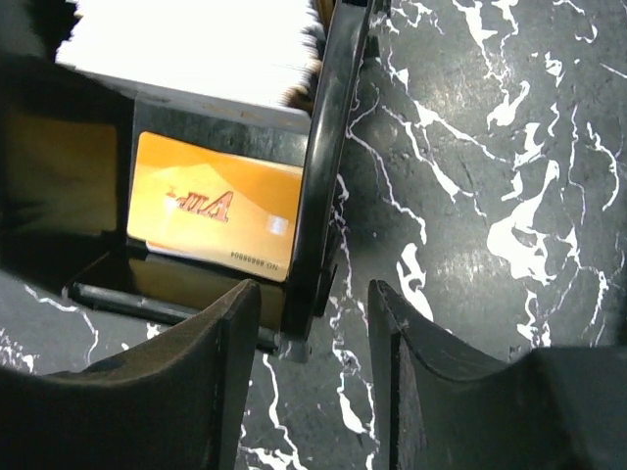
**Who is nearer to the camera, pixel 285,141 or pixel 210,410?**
Pixel 285,141 and pixel 210,410 differ in depth, and the closer of them is pixel 210,410.

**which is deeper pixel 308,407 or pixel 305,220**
Checking pixel 308,407 against pixel 305,220, the farther from the camera turns out to be pixel 308,407.

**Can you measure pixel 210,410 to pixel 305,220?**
The distance of pixel 210,410 from pixel 305,220 is about 7 cm.

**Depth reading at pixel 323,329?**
From the lens, pixel 323,329 is about 23 cm away.

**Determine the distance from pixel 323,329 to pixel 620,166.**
A straight line from pixel 323,329 to pixel 620,166 would be 16 cm long.

